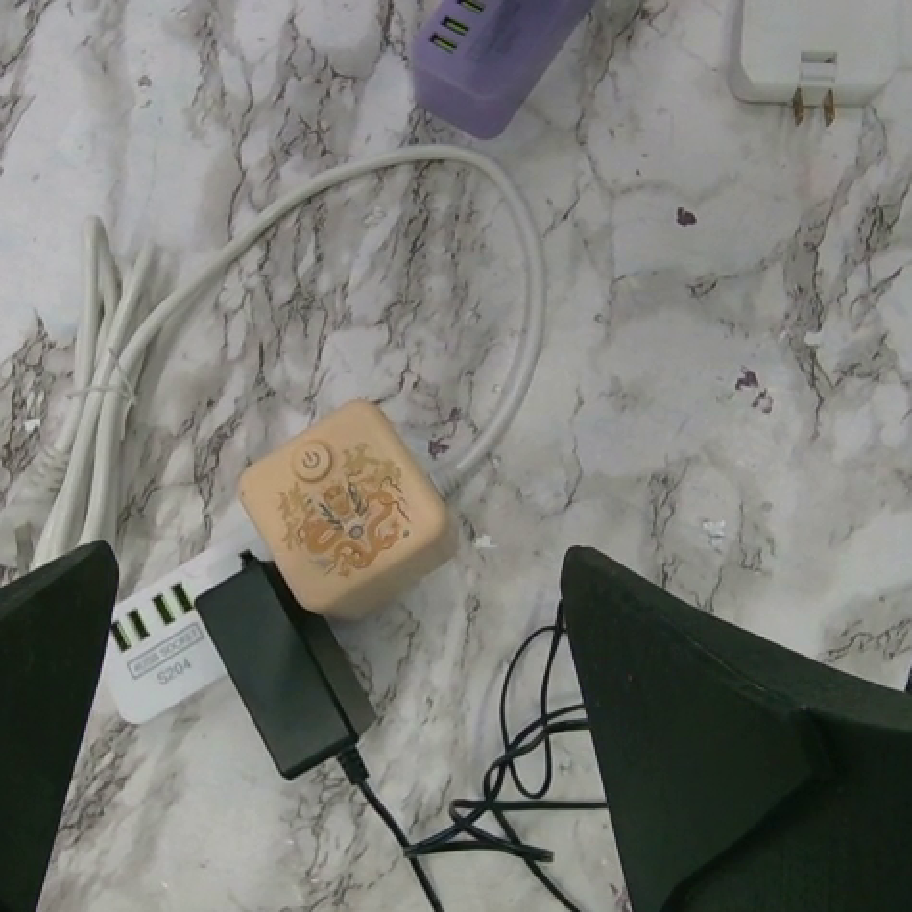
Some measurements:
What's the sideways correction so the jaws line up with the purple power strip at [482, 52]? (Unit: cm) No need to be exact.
Right by 6 cm

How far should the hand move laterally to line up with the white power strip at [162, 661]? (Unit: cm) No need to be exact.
Left by 8 cm

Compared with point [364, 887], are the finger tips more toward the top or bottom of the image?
Top

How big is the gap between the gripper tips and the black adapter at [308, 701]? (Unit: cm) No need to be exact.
Approximately 12 cm

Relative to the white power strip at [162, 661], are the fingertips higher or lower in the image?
Higher

